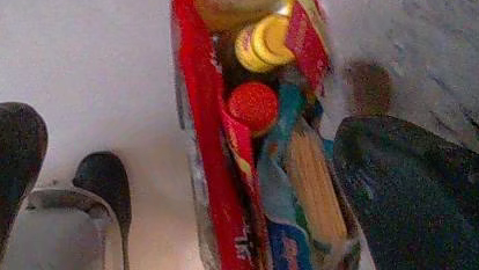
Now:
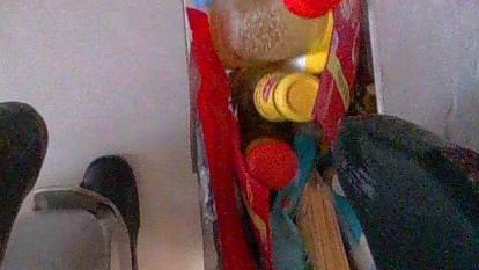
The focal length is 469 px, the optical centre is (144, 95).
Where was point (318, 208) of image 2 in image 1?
[307, 154]
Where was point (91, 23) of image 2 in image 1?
[82, 6]
